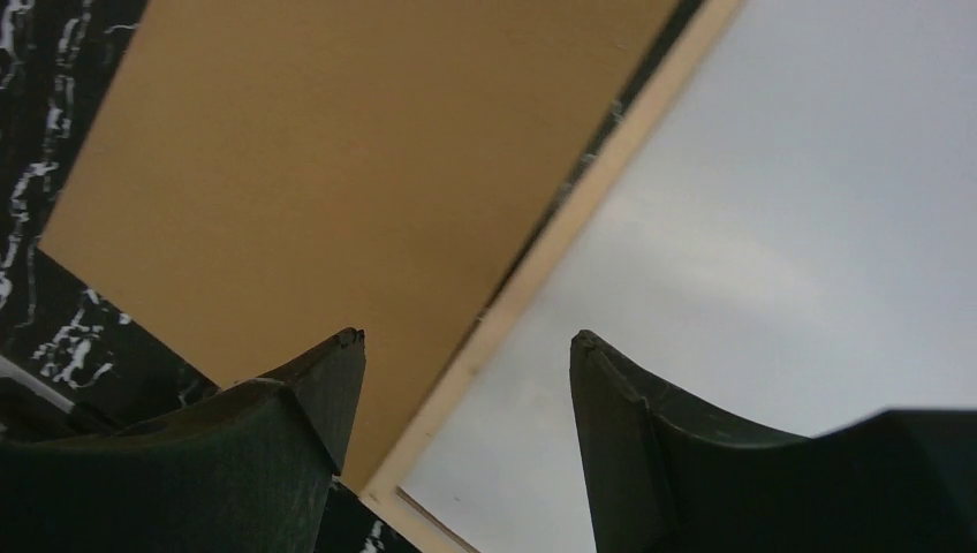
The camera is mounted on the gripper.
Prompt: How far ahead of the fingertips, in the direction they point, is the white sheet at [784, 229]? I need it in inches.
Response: 4.2in

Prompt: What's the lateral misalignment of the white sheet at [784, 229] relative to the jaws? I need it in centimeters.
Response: right 16.7cm

